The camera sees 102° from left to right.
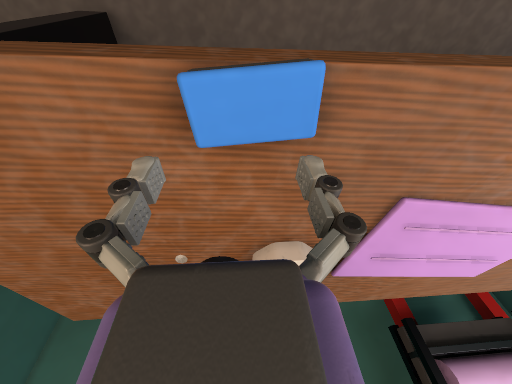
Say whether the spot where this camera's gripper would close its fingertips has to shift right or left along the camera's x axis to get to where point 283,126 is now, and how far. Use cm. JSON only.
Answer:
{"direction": "right", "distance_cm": 4.4}

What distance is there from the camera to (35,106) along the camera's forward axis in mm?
219

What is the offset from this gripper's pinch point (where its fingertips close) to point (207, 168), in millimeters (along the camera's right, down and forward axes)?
(-53, -17, 164)

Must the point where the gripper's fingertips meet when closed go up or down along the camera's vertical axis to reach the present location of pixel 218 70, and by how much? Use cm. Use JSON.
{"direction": "up", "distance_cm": 9.0}

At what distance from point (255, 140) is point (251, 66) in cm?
7.0

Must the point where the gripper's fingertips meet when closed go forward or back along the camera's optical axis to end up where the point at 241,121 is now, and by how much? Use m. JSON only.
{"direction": "forward", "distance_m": 0.083}

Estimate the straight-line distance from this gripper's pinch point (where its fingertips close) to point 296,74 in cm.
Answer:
11.7

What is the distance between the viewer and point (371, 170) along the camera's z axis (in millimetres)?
318

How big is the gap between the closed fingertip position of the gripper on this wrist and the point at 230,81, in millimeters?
100

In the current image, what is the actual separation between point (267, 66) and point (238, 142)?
0.078 m

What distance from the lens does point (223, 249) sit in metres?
0.445

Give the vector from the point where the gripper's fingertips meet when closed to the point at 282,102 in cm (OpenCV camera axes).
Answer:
(4.0, -7.1, 7.3)

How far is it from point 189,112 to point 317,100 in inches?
4.91

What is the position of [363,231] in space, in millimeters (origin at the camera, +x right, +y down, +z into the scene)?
(44, 16, 86)

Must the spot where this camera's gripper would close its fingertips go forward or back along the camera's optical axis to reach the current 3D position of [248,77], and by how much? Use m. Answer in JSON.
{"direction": "forward", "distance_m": 0.055}

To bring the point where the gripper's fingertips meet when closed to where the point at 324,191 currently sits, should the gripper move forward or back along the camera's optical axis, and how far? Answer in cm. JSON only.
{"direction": "back", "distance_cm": 2.3}

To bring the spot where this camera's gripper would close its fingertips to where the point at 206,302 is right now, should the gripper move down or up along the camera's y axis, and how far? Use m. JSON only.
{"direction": "down", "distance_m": 0.033}

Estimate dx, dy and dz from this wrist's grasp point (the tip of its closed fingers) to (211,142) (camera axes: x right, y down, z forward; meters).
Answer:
(-0.033, -0.038, 0.098)

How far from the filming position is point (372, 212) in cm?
39.2

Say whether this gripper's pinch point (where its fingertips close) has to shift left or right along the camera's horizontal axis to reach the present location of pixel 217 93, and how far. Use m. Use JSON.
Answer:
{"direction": "left", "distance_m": 0.020}
